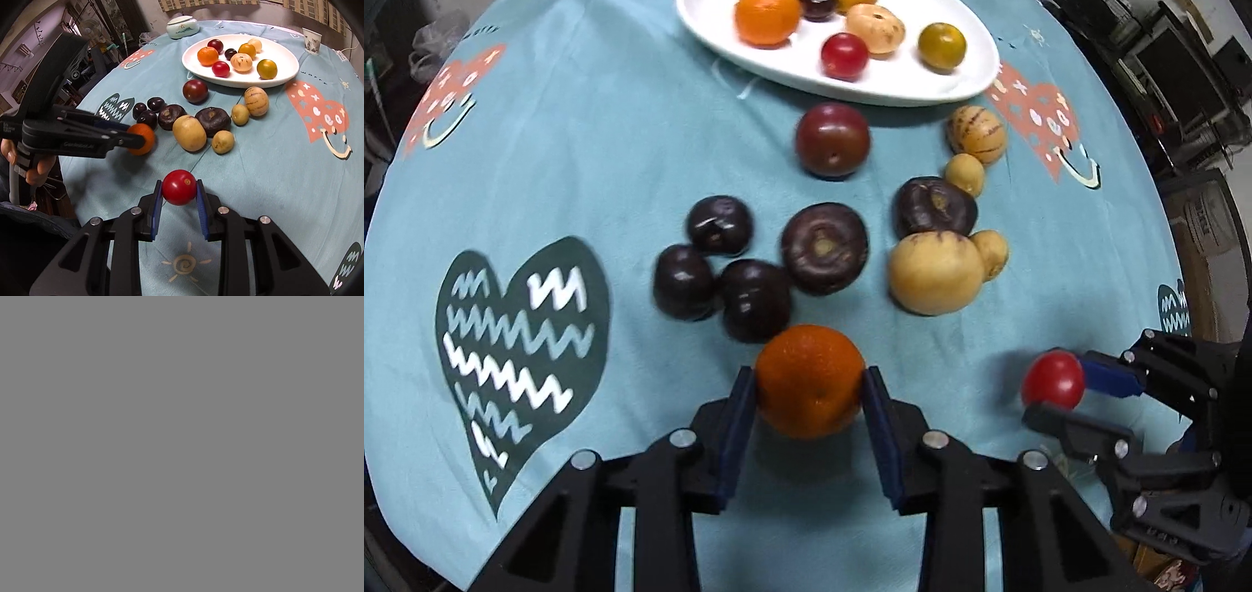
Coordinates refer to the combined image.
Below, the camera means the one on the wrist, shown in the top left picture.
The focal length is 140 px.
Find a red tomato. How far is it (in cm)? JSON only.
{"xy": [179, 187], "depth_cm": 10.5}
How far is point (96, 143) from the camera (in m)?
0.097
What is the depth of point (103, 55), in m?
1.477
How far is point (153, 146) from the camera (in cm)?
20.5
